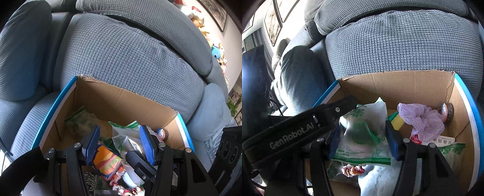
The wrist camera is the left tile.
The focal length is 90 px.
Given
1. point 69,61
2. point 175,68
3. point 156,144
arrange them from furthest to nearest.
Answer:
point 175,68, point 69,61, point 156,144

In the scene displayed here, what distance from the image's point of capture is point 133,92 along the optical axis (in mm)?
215

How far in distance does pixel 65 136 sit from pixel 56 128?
69 millimetres

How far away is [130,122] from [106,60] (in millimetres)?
190

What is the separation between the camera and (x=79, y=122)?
185mm

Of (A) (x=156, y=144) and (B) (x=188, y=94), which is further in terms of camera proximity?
(B) (x=188, y=94)

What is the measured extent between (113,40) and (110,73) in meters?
0.078

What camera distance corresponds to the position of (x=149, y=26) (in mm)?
229

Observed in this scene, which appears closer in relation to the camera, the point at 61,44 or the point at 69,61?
the point at 69,61

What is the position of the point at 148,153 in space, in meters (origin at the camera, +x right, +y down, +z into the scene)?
(0.026, 0.046, 0.074)

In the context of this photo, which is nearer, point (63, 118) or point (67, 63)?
point (63, 118)

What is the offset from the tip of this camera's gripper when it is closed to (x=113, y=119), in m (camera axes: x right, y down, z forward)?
(-0.018, 0.012, 0.138)

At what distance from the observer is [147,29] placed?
0.243 m

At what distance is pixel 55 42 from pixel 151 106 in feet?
1.324

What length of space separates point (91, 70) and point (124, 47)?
89mm

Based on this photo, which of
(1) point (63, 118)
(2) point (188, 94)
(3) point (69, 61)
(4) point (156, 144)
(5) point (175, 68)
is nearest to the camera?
(4) point (156, 144)

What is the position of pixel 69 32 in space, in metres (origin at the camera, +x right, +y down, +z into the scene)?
(-0.159, -0.225, 0.198)

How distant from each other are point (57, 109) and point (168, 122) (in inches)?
12.54

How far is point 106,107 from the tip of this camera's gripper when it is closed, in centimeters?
11.6

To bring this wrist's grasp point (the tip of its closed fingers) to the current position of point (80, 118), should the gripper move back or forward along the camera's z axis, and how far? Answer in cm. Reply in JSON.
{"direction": "forward", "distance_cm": 6.2}

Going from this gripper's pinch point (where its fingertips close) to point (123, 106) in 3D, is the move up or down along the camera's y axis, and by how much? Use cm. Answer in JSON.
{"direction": "up", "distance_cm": 2.6}

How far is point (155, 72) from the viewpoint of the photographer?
20.4 cm

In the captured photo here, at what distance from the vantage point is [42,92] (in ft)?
0.873

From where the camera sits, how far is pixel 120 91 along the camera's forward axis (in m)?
0.211

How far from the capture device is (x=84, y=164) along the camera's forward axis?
6.4 centimetres

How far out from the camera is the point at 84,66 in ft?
0.618

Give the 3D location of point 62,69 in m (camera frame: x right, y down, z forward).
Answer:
(-0.164, -0.095, 0.219)
